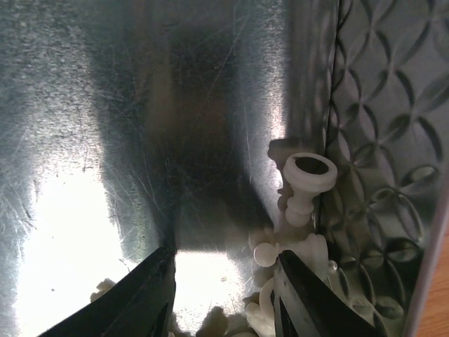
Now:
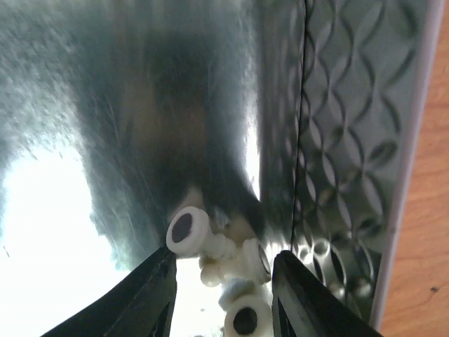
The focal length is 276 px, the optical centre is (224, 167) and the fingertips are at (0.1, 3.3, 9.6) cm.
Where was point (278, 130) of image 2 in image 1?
[308, 84]
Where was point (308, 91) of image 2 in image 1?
[344, 39]
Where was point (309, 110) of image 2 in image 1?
[344, 60]
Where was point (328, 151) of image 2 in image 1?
[367, 102]
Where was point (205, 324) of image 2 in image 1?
[226, 293]
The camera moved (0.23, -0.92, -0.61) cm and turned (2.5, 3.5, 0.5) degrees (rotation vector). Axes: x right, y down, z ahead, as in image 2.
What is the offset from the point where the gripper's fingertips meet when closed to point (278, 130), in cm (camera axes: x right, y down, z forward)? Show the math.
In image 1: (308, 84)
Lens distortion: small
With the camera's turn undone = (308, 84) rotated by (-2.5, -3.5, -0.5) degrees = (288, 98)
Disparity in y = 98 - 130 = -32 px
Pixels from centre = 98 - 167 = -69 px
Depth = (focal length * move down - pixels from centre * move ahead) / disparity = (276 * (-0.92) - (-69) * (-0.61)) / (-32) = (-253.92 - 42.09) / (-32) = -296.01 / (-32) = 9.3 cm
Right of the camera = (x - centre x) * depth / focal length = (278 - 224) * 9.3 / 276 = 1.8 cm
Down from the camera = (y - centre y) * depth / focal length = (130 - 167) * 9.3 / 276 = -1.2 cm
From the fingertips = (right, down, depth) - fingertips = (1.8, -1.2, 9.3) - (0.1, 3.3, 9.6) = (1.7, -4.5, -0.3) cm
Between the fingers? no
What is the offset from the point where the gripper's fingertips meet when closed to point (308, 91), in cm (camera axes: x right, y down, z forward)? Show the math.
In image 1: (344, 39)
Lens distortion: small
With the camera's turn undone = (344, 39) rotated by (-2.5, -3.5, -0.5) degrees = (321, 55)
Disparity in y = 55 - 91 = -36 px
Pixels from centre = 55 - 167 = -112 px
Depth = (focal length * move down - pixels from centre * move ahead) / disparity = (276 * (-0.92) - (-112) * (-0.61)) / (-36) = (-253.92 - 68.32) / (-36) = -322.24 / (-36) = 9.0 cm
Right of the camera = (x - centre x) * depth / focal length = (308 - 224) * 9.0 / 276 = 2.7 cm
Down from the camera = (y - centre y) * depth / focal length = (91 - 167) * 9.0 / 276 = -2.5 cm
From the fingertips = (right, down, depth) - fingertips = (2.7, -2.5, 9.0) - (0.1, 3.3, 9.6) = (2.6, -5.8, -0.6) cm
Between the fingers? no
